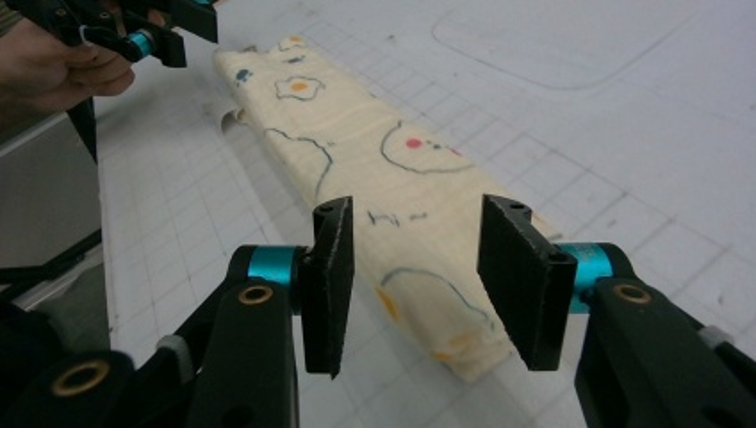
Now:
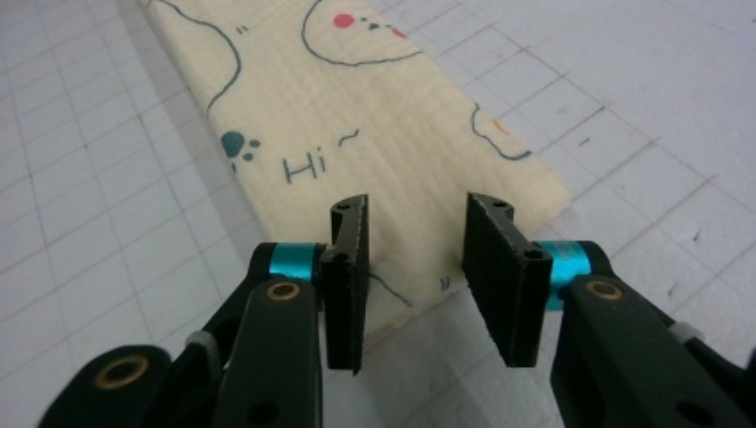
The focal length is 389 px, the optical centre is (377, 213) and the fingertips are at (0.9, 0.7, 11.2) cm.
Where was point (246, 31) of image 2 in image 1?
[335, 145]
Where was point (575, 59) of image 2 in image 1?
[597, 155]
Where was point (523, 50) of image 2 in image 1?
[552, 151]
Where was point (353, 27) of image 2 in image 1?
[421, 148]
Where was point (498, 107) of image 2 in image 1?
[536, 201]
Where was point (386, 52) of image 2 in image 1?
[446, 164]
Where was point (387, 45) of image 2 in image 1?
[447, 160]
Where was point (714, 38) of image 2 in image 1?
[716, 125]
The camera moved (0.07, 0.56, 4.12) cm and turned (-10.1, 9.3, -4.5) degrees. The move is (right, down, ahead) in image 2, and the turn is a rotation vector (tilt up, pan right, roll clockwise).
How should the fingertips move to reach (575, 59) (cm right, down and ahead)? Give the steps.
Same point in image 1: (597, 155)
Lens distortion: small
With the camera's turn undone = (597, 155) rotated by (10.1, -9.3, 4.5) degrees = (533, 104)
Shift in y = 104 − 59 = 45 px
Pixels from centre = 104 − 213 = -109 px
Depth = (focal length × move down − pixels from centre × move ahead) / shift = (389 × 0.56 − (-109) × 4.12) / 45 = (217.84 − (-449.08)) / 45 = 666.92 / 45 = 14.8 cm
Right of the camera = (x − centre x) × depth / focal length = (575 − 377) × 14.8 / 389 = 7.5 cm
Down from the camera = (y − centre y) × depth / focal length = (59 − 213) × 14.8 / 389 = -5.9 cm
From the fingertips = (right, down, depth) − fingertips = (7.5, -5.9, 14.8) − (0.9, 0.7, 11.2) = (6.6, -6.6, 3.6) cm
Between the fingers? no
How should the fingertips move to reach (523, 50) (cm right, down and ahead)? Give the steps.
Same point in image 1: (552, 151)
Lens distortion: small
With the camera's turn undone = (552, 151) rotated by (10.1, -9.3, 4.5) degrees = (493, 95)
Shift in y = 95 − 50 = 45 px
Pixels from centre = 95 − 213 = -118 px
Depth = (focal length × move down − pixels from centre × move ahead) / shift = (389 × 0.56 − (-118) × 4.12) / 45 = (217.84 − (-486.16)) / 45 = 704 / 45 = 15.6 cm
Right of the camera = (x − centre x) × depth / focal length = (523 − 377) × 15.6 / 389 = 5.9 cm
Down from the camera = (y − centre y) × depth / focal length = (50 − 213) × 15.6 / 389 = -6.5 cm
From the fingertips = (right, down, depth) − fingertips = (5.9, -6.5, 15.6) − (0.9, 0.7, 11.2) = (5.0, -7.2, 4.4) cm
Between the fingers? no
